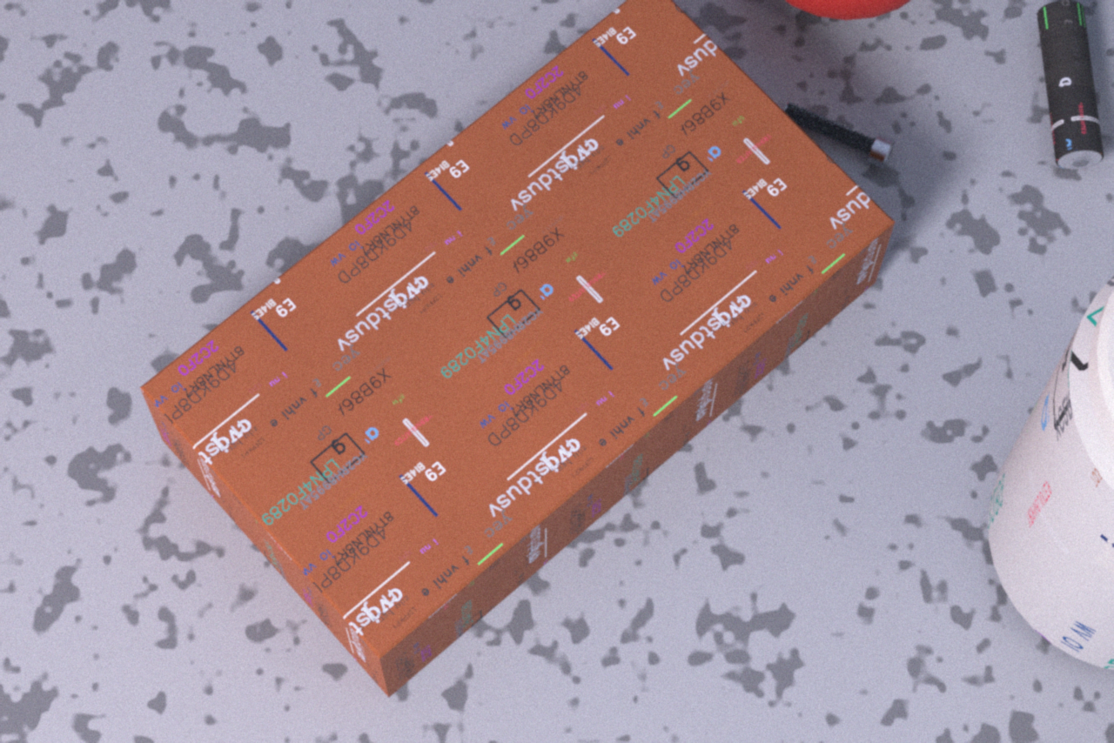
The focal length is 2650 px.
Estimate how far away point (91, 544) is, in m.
0.753
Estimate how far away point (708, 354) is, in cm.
72.3
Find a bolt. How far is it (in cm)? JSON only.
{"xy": [843, 134], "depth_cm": 79.1}
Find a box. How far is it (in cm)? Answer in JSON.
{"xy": [518, 334], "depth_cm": 72.5}
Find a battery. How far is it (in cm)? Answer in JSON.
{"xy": [1070, 84], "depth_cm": 78.8}
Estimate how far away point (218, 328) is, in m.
0.725
